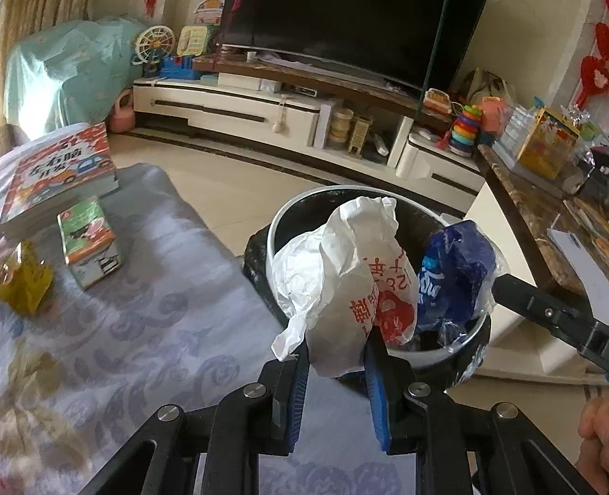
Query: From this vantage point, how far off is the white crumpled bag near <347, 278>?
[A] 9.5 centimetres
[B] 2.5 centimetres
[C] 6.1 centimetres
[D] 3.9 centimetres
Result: [A]
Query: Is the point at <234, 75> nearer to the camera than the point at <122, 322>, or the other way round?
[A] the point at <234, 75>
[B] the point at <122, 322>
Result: [B]
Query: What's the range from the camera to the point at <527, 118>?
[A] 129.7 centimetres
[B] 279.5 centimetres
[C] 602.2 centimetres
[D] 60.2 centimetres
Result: [D]
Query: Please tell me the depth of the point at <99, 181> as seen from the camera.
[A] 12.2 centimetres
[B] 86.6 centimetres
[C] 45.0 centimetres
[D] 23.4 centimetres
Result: [D]
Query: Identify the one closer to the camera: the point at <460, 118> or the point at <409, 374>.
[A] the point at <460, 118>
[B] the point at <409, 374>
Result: [B]
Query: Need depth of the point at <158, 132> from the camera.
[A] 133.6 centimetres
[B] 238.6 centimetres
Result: [A]
